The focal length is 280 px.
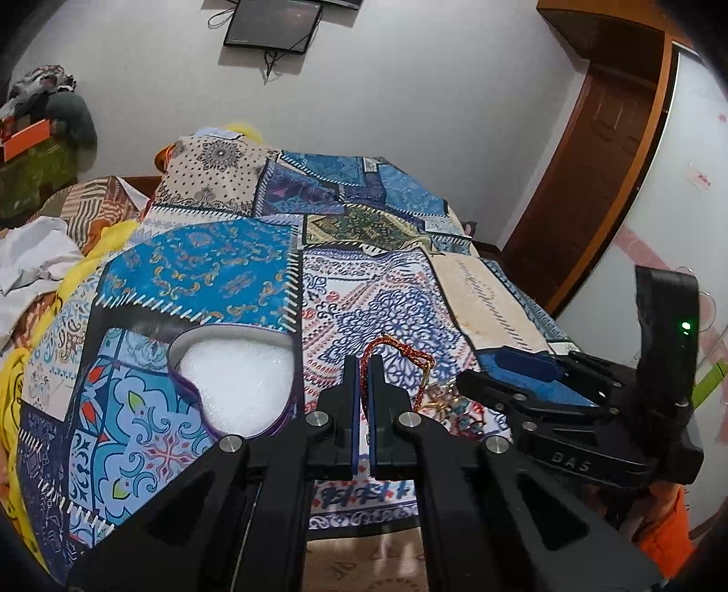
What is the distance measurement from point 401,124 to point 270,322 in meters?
1.498

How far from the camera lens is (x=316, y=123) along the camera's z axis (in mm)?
1234

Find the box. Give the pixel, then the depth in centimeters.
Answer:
(235,382), 17.3 centimeters

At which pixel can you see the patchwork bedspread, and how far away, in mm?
(200, 273), 263 mm

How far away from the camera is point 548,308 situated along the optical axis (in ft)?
3.878

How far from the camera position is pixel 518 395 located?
0.414 feet

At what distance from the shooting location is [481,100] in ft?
4.328

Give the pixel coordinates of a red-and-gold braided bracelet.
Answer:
(405, 349)

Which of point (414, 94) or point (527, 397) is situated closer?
point (527, 397)

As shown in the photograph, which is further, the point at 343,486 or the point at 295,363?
the point at 295,363

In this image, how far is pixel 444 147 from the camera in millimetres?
1519

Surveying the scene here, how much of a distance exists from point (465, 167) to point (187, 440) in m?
1.945

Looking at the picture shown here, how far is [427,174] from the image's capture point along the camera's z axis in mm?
1631

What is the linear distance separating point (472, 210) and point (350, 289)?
6.294 ft

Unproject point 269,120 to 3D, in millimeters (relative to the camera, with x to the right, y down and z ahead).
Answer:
(-482, -867, 1151)

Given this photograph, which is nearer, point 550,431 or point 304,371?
point 550,431

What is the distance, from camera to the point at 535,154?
5.530ft

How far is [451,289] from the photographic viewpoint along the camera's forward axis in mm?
341

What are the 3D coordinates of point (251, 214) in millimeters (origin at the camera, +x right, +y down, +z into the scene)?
(-224, -156, 503)

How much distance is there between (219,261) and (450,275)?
0.306 m
